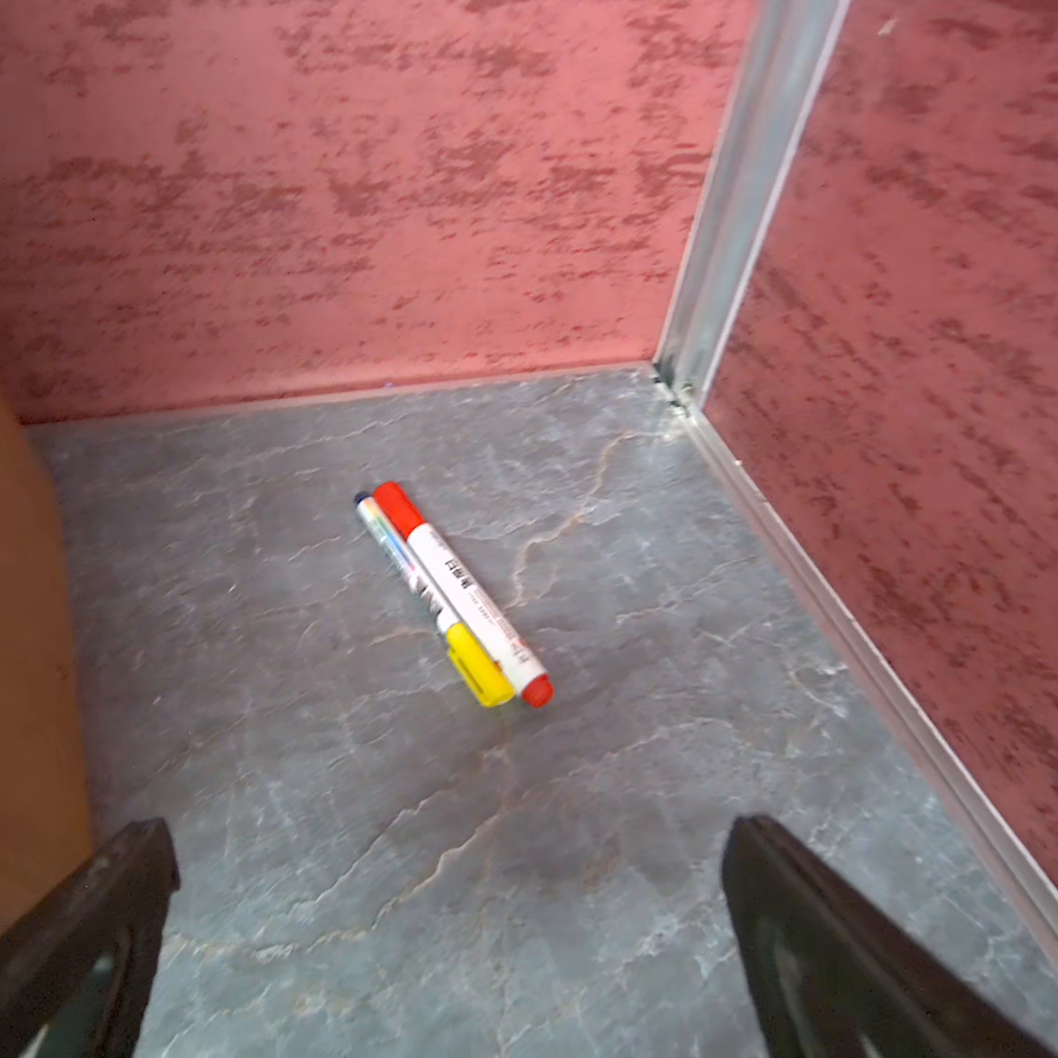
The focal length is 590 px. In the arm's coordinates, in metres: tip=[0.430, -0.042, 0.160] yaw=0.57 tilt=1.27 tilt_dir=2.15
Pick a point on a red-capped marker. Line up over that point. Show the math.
Red-capped marker: at (461, 591)
Where the gripper would land: (452, 1026)
Offset right in the picture ≈ 0.006 m
Offset up in the picture ≈ 0.153 m
Picture right, in the arm's axes = (cos(yaw), sin(yaw)) = (cos(0.57), sin(0.57)) = (0.842, 0.540)
Picture up, in the arm's axes = (-sin(yaw), cos(yaw)) = (-0.540, 0.842)
Move = offset right × picture right + offset up × picture up = 0.006 × (0.842, 0.540) + 0.153 × (-0.540, 0.842) = (-0.078, 0.132) m
Goal = tip + move = (0.430, -0.042) + (-0.078, 0.132) = (0.352, 0.090) m
Distance to move = √((-0.078)² + 0.132²) = 0.153 m
Lined up already (within 0.02 m)? 0.153 ≥ 0.02, so no
